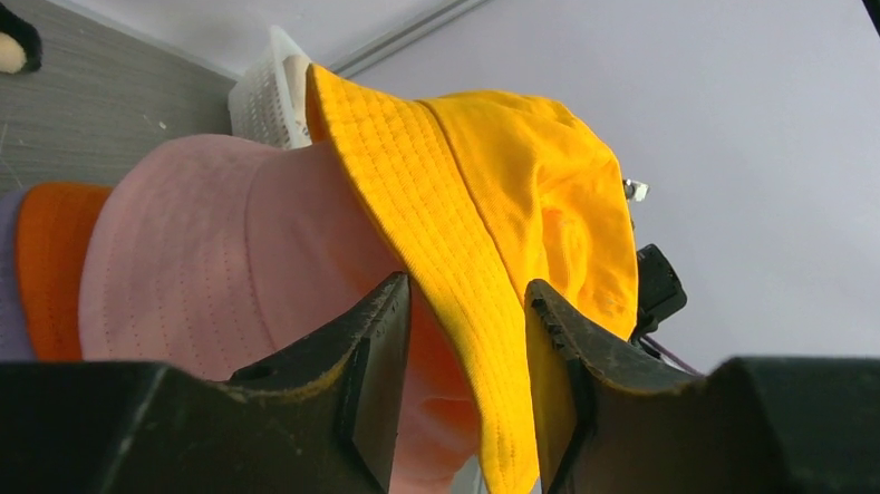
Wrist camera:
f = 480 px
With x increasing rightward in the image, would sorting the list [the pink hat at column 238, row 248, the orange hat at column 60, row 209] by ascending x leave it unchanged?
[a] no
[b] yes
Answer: [a]
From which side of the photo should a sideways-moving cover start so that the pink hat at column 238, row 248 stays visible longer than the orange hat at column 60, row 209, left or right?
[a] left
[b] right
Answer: [a]
